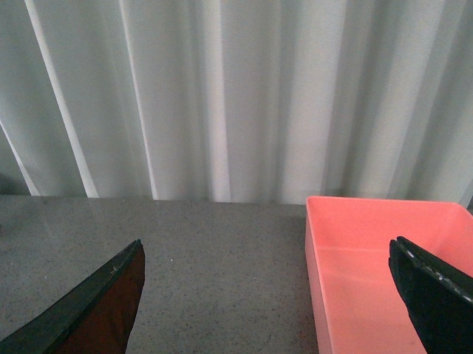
The remaining forward travel before the fingers are even with the pink bin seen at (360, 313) is 18 centimetres.
In image space, the end effector points at the pink bin after moving down.
Centering the tool tip on the pink bin calls for a sideways translation of 16 centimetres to the right.
